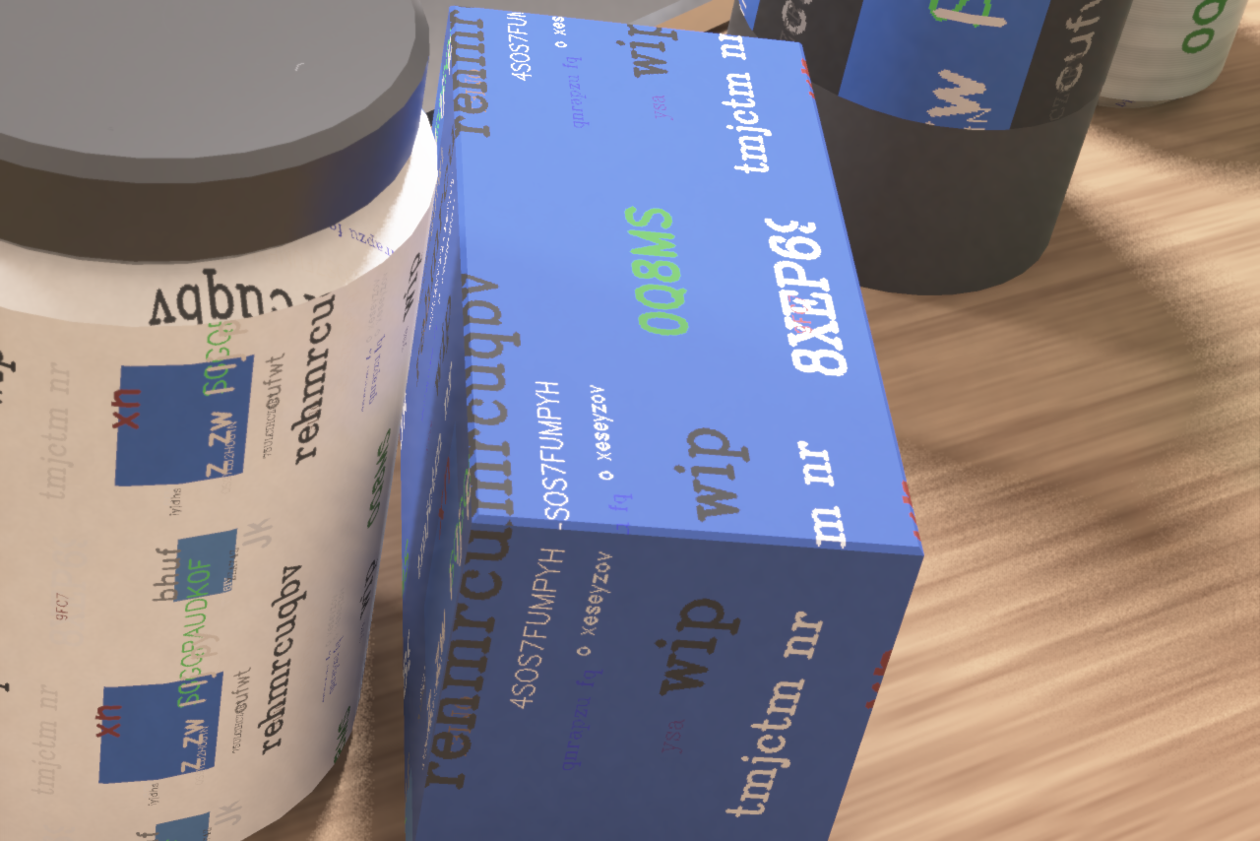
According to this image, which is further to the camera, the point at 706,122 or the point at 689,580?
the point at 706,122

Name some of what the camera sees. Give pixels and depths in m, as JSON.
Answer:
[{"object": "box", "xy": [640, 448], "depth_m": 0.332}]

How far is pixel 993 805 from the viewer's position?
398 millimetres

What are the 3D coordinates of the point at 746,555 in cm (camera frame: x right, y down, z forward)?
(1.5, 1.8, 32.4)

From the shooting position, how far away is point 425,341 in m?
0.404

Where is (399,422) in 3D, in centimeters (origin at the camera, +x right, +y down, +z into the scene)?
(-3.2, 0.0, 34.4)

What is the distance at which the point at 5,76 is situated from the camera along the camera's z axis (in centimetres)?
28.7

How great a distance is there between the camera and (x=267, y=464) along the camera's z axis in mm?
311

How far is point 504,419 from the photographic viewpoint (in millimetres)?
332

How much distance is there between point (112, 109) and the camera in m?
0.286

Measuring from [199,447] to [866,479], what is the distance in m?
0.090

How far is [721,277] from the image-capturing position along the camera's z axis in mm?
365

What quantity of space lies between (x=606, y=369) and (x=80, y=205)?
8.8 centimetres

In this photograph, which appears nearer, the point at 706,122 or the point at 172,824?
the point at 172,824

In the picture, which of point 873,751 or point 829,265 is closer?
point 829,265

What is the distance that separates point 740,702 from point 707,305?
58mm

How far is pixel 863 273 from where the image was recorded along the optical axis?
1.630 feet

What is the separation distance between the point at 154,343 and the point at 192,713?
0.065 metres
